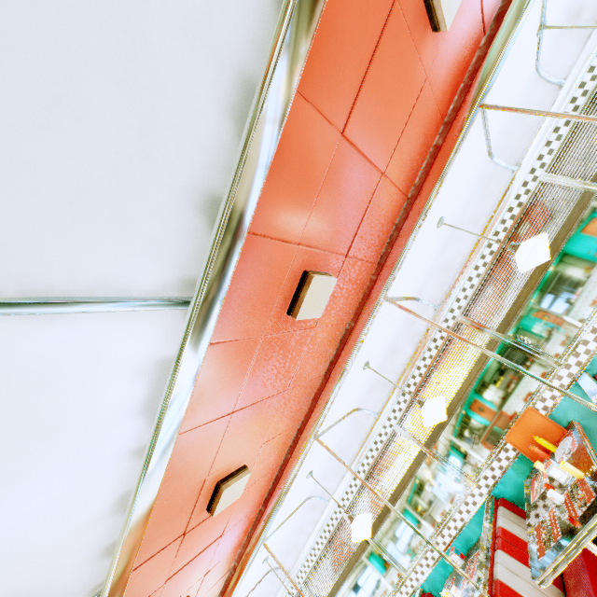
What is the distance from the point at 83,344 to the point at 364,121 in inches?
71.7

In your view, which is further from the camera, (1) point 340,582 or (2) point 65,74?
(1) point 340,582

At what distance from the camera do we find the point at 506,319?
391 cm

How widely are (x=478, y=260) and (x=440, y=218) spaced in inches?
46.1

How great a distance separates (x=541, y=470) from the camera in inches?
129

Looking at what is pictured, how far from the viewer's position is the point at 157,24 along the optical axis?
0.78 metres

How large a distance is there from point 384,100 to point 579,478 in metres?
3.55

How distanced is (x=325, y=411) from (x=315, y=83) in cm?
295

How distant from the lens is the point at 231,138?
3.56 ft

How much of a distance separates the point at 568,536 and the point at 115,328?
11.7ft

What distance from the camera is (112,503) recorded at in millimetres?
1530

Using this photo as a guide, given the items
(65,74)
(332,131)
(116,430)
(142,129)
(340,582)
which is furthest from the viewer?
(340,582)

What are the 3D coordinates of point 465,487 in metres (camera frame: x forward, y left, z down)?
(4.25, -2.37, 2.69)

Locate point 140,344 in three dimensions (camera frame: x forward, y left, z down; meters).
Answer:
(1.21, 0.64, 0.19)

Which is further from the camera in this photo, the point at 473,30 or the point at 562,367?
the point at 562,367

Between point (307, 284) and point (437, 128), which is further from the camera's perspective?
point (437, 128)

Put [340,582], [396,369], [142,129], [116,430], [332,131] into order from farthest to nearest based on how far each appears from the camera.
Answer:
[340,582] > [396,369] > [332,131] > [116,430] > [142,129]

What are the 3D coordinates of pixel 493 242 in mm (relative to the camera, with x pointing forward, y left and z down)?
(4004, -2621, -744)

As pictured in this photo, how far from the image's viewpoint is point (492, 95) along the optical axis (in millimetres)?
2830

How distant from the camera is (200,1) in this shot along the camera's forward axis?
2.72 ft

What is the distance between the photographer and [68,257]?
0.88 m

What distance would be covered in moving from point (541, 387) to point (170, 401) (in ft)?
14.4

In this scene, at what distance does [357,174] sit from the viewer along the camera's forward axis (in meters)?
2.01
